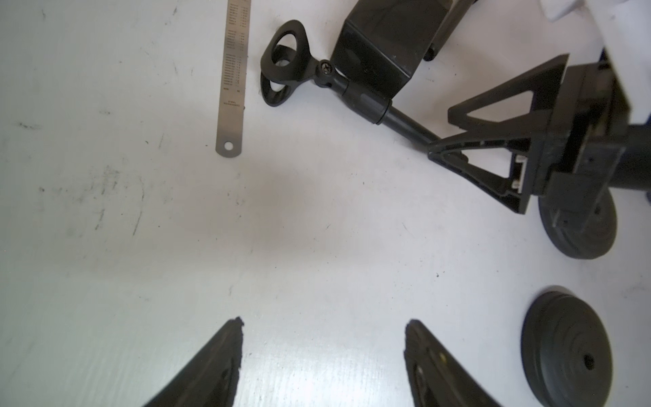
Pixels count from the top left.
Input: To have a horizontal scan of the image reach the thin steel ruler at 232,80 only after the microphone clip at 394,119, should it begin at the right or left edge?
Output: right
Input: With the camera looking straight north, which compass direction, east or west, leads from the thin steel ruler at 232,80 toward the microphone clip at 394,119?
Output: east
